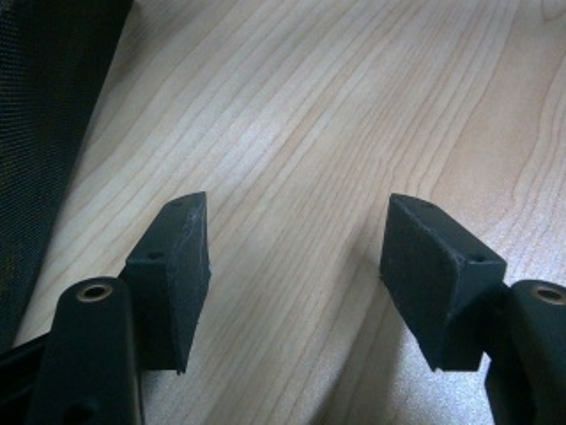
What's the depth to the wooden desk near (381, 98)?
14.3 centimetres

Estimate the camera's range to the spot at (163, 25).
16.5 centimetres

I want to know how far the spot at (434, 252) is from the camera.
7.5 centimetres

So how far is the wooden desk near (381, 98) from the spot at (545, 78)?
6.3 centimetres

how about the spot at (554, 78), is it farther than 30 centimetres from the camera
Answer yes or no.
no

